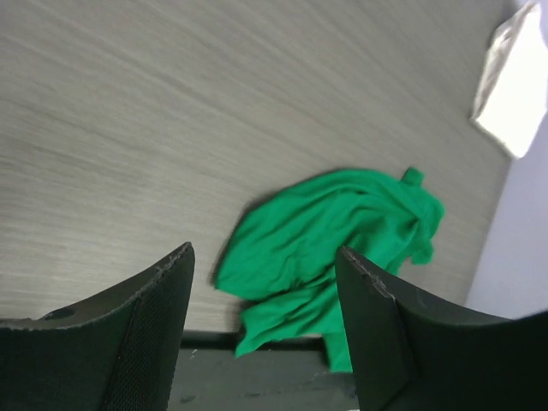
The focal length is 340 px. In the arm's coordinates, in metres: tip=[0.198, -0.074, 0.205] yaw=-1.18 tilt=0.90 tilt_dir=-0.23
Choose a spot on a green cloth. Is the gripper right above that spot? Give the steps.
Green cloth: at (276, 265)
Spot straight below the gripper: (141, 194)
Gap right in the picture ~ 0.146 m
Gap up in the picture ~ -0.095 m
Picture right, in the arm's axes = (cos(yaw), sin(yaw)) = (cos(-1.18), sin(-1.18)) = (0.381, -0.925)
Picture up, in the arm's axes = (-sin(yaw), cos(yaw)) = (0.925, 0.381)
Move = gap right * picture right + gap up * picture up = 0.146 * (0.381, -0.925) + (-0.095) * (0.925, 0.381) = (-0.032, -0.171) m
New position = tip + move = (0.198, -0.074) + (-0.032, -0.171) = (0.166, -0.245) m
Distance to move = sqrt((-0.032)**2 + (-0.171)**2) = 0.174 m
Lined up (within 0.02 m)? 0.174 >= 0.02, so no
